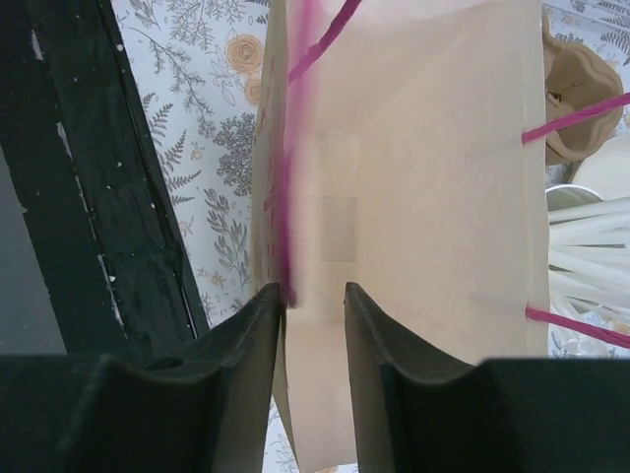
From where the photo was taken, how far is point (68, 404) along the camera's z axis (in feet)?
0.103

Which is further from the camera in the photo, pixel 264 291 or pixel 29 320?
pixel 29 320

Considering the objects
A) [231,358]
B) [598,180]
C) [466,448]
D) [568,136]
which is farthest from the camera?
[598,180]

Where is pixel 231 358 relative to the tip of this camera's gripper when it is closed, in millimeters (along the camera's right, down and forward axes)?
(-15, 4, -73)

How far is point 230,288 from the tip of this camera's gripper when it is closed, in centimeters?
26.5

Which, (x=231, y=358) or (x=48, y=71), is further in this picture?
(x=48, y=71)

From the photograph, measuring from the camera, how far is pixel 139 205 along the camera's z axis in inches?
15.11

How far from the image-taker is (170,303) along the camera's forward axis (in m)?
0.390

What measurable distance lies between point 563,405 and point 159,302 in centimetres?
40.1

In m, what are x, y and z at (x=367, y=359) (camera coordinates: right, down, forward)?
(0.010, 0.024, 0.077)

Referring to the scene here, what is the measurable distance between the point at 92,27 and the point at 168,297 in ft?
0.904

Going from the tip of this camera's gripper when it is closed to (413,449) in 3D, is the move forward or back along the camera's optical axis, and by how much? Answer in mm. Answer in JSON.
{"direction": "back", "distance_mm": 95}

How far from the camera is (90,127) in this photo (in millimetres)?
374

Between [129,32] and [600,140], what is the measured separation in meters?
0.485

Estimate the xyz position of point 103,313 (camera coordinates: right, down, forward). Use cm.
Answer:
(-20.8, 7.2, 37.8)

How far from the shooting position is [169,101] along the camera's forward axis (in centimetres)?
38.6

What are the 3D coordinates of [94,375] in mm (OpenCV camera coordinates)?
(-19, 12, 33)

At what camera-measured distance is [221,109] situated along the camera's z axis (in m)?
0.395

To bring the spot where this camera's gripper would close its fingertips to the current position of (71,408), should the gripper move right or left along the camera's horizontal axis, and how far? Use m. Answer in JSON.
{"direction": "left", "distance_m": 0.019}

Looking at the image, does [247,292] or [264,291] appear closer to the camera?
[264,291]

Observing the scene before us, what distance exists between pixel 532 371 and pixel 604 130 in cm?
46.9

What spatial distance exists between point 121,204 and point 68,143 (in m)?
0.075

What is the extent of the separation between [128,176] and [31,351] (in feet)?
0.627

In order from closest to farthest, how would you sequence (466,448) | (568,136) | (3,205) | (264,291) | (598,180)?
(466,448) < (264,291) < (3,205) < (568,136) < (598,180)

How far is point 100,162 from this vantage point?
0.376m

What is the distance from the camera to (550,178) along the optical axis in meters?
0.460

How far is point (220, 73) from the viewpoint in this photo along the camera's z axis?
0.394 meters
